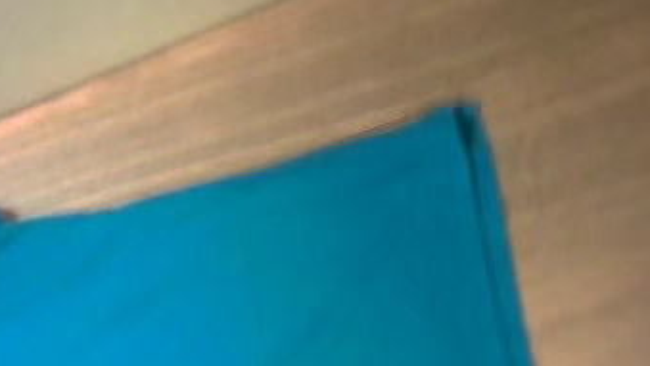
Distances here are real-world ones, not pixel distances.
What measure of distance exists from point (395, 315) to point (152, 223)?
0.21 metres

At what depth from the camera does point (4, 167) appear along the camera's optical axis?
0.55 meters

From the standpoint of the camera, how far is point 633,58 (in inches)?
18.77

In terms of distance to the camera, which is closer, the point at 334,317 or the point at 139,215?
the point at 334,317

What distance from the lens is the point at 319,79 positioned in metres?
0.52

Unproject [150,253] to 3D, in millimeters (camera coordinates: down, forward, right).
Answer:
(57, 501, -139)

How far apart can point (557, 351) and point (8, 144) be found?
0.49 meters

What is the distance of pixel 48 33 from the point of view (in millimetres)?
485

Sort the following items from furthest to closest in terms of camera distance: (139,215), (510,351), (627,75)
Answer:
(139,215), (627,75), (510,351)

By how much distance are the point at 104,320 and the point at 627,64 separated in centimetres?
45.6

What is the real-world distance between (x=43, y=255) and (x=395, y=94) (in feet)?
1.04

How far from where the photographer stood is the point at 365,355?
446 millimetres

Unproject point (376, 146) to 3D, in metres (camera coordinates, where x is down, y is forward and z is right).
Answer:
(-0.028, 0.494, 0.042)

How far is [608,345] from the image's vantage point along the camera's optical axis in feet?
1.37

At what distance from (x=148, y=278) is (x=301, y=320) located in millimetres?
129

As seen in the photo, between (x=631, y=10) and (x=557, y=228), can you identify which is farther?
(x=631, y=10)

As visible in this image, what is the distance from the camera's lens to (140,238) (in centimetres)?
50.7

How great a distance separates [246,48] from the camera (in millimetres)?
545

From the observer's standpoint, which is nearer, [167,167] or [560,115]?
[560,115]

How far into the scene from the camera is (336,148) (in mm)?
500

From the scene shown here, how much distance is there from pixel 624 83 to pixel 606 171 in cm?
7.4

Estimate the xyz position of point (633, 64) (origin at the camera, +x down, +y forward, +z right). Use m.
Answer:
(-0.092, 0.475, 0.241)

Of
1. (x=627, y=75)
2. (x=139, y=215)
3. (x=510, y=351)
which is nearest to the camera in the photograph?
(x=510, y=351)
